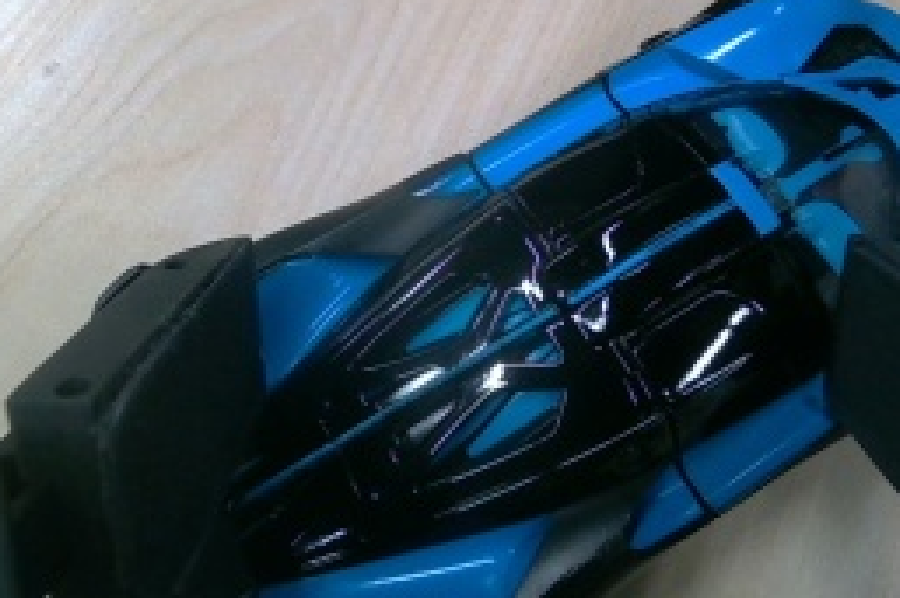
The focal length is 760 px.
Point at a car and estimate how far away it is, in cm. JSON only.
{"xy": [548, 319], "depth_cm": 9.7}
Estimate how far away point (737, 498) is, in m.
0.101
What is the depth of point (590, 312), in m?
0.097
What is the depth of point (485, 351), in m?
0.097
